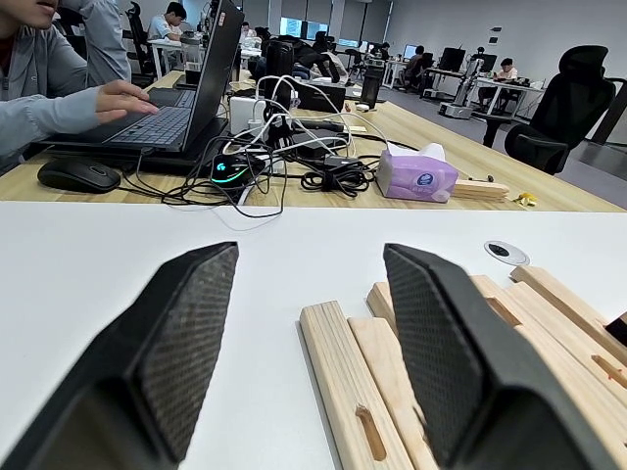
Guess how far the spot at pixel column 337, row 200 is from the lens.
51.8 cm or so.

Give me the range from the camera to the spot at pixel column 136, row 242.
The camera is 34.2 cm from the spot at pixel column 136, row 242.

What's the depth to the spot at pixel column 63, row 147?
It's about 48.2 cm away.

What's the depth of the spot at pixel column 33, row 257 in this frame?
Roughly 30.0 cm from the viewpoint.

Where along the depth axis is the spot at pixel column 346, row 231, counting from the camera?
I'd estimate 41.9 cm.

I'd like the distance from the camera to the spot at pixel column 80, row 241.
Approximately 32.9 cm.

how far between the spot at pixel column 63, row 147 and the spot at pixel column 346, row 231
Close to 47.9 cm.

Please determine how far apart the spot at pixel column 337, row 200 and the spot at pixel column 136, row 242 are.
My estimate is 31.1 cm.

